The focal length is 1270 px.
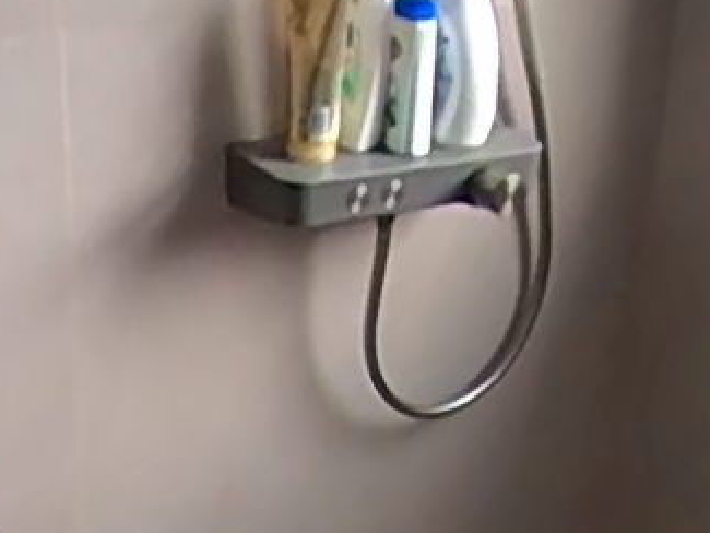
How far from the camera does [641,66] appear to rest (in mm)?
1583

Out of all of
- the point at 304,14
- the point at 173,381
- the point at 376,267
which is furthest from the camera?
the point at 173,381

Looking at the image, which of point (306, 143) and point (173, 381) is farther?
point (173, 381)

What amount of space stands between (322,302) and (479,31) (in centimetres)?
35.2

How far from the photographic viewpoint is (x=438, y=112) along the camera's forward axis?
1259 millimetres

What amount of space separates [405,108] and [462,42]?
0.277ft

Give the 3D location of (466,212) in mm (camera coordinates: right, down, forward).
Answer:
(113, -54, 1287)

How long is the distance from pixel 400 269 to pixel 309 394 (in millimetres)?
220

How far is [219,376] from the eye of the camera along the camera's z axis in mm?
1494

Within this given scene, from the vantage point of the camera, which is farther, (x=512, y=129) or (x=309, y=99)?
(x=512, y=129)

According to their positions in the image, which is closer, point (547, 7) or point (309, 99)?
point (309, 99)

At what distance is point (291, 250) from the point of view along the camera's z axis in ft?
4.616

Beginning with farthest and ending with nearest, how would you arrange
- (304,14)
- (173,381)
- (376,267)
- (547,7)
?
(547,7) → (173,381) → (376,267) → (304,14)

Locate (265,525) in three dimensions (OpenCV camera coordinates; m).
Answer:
(-0.121, 0.349, 1.713)

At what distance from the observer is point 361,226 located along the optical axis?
1.338m

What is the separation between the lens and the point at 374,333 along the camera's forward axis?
4.506 ft

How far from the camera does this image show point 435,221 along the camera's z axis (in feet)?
4.218

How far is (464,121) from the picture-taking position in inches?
50.58

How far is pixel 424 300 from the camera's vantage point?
1362 millimetres

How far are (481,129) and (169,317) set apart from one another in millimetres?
453

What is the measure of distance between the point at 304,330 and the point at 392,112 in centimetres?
30.3

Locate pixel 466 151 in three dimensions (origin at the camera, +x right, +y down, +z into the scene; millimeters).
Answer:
(113, -116, 1286)

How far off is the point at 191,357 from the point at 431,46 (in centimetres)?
49.7
